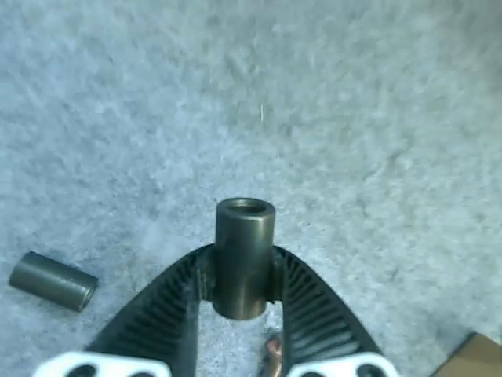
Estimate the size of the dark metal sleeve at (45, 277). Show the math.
Actual span ≈ 3.6 cm
Opposite edges: (15, 266), (91, 295)
Span in pixels = sqrt((91 - 15)^2 + (295 - 266)^2) = 81 px
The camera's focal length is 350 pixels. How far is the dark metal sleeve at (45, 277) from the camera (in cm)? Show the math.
Depth = focal length * actual span / span in pixels = 350 * 3.6 / 81 = 15.6 cm
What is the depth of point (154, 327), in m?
0.08
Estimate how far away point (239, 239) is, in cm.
9.8
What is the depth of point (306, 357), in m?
0.08
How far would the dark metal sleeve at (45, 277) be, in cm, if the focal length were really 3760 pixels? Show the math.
Depth = focal length * actual span / span in pixels = 3760 * 3.6 / 81 = 167.1 cm
